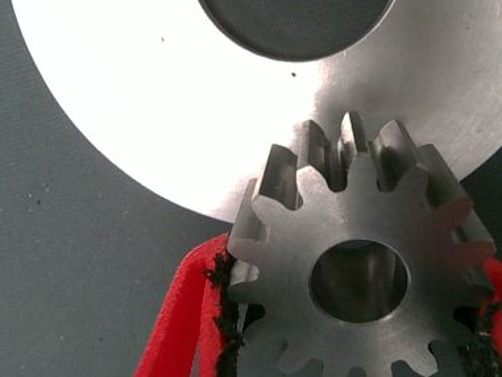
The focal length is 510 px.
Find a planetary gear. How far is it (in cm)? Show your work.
Location: (357, 264)
Endpoints: (288, 372), (428, 147)
Size in the image = sqrt((428 - 288)^2 + (372 - 147)^2) = 265 px
Physical size: about 4.5 cm
Distance = focal length * physical size / size in the image = 510 * 4.5 / 265 = 8.7 cm
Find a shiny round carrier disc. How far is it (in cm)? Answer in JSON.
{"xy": [127, 77], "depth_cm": 12.1}
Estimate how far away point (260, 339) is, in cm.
8.1
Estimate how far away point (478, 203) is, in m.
0.13
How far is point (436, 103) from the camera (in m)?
0.12
